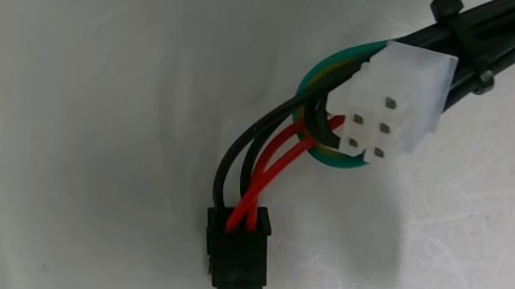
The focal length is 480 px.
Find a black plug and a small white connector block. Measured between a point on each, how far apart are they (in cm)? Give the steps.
Black plug: at (238, 261), depth ≈ 10.6 cm
Small white connector block: at (396, 98), depth ≈ 7.2 cm
Gap across the image ≈ 4.1 cm
Depth gap = 10.6 - 7.2 = 3.4 cm
Straight-line distance = sqrt(gap across the image^2 + depth gap^2) = sqrt(4.1^2 + 3.4^2) = 5.3 cm
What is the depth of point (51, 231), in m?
0.11
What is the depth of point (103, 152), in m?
0.11
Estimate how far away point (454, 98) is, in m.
0.08
